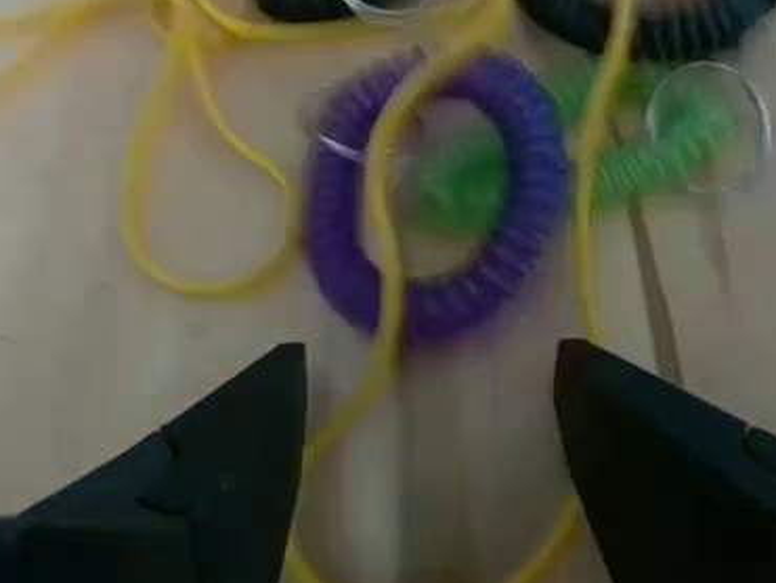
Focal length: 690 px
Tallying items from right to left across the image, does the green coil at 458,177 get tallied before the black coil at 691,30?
no

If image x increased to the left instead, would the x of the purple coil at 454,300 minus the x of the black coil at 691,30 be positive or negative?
positive

